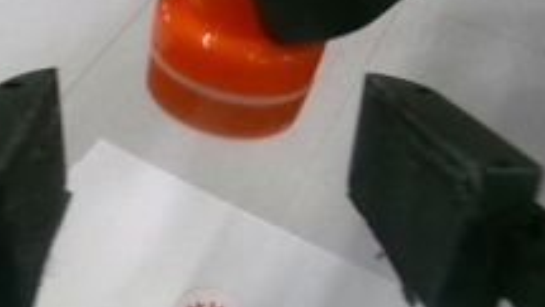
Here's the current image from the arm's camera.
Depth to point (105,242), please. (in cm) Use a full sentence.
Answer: Point (105,242) is at a depth of 16.4 cm.
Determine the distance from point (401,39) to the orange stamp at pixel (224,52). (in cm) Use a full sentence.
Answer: In the real scene, point (401,39) and the orange stamp at pixel (224,52) are separated by 16.5 cm, point to point.
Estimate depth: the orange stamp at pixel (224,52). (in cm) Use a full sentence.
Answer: The scene depth at the orange stamp at pixel (224,52) is 7.6 cm.
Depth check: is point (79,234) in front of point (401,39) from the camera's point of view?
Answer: yes
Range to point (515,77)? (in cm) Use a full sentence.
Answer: The estimated depth of point (515,77) from the camera is 22.3 cm.
